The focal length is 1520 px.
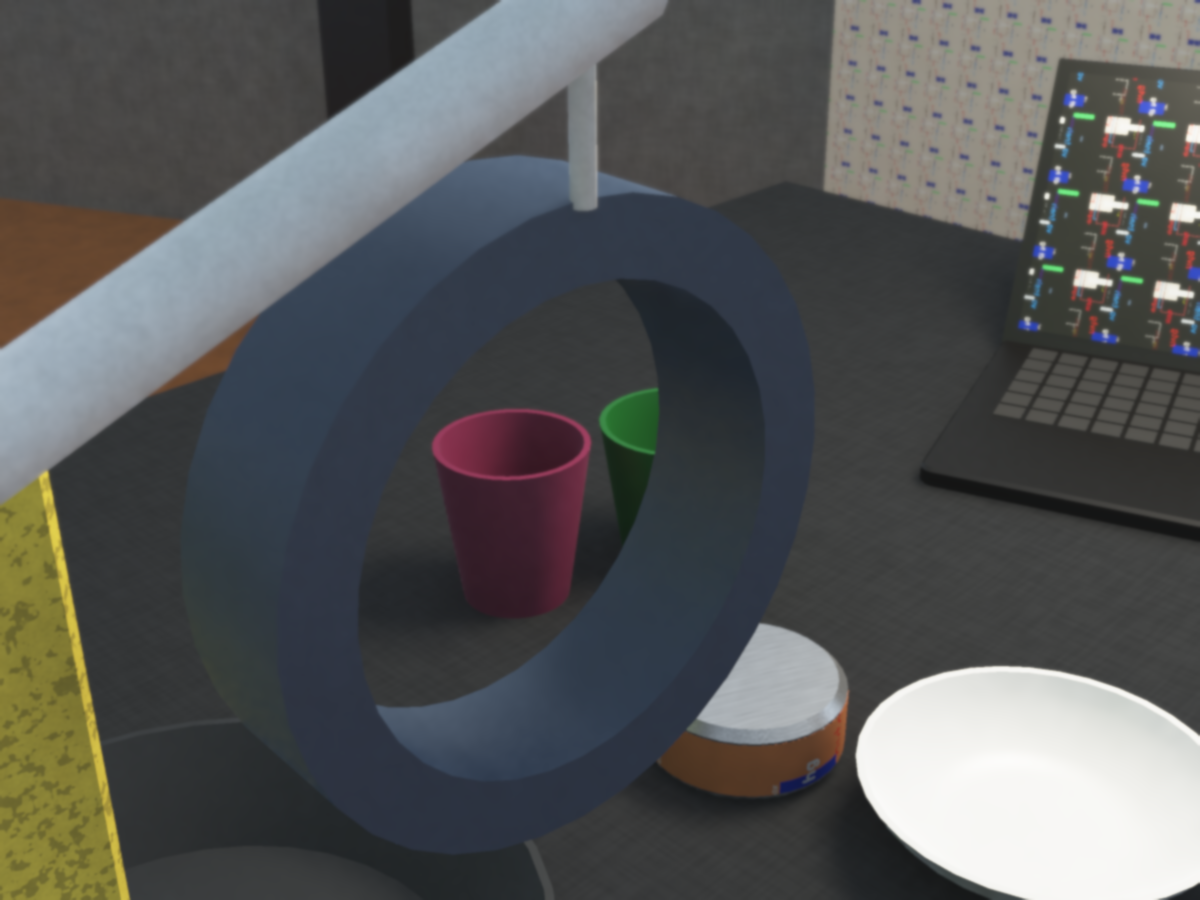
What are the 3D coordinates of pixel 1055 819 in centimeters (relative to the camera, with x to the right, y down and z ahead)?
(17.9, 14.5, 59.8)

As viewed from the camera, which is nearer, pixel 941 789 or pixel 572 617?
pixel 941 789

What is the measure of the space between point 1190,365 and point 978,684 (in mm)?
419

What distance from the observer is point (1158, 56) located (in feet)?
6.720

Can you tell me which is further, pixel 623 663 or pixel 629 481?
pixel 629 481

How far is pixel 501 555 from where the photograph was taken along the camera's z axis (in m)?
0.715

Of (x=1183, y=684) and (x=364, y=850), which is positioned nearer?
(x=364, y=850)

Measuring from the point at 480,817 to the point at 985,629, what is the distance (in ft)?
1.784

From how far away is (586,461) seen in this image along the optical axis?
0.717m

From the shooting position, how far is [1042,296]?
1003 millimetres

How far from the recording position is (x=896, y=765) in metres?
0.609

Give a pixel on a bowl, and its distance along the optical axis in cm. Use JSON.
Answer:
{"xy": [1037, 785], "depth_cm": 61.6}

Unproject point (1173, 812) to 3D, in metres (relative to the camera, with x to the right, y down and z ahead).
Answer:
(0.222, 0.140, 0.589)

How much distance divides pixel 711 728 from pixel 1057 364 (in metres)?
0.476

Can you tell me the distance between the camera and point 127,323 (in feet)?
0.502

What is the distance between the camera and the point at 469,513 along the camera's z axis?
707mm

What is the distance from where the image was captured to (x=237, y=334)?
3539 millimetres

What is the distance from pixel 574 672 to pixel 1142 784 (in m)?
0.430
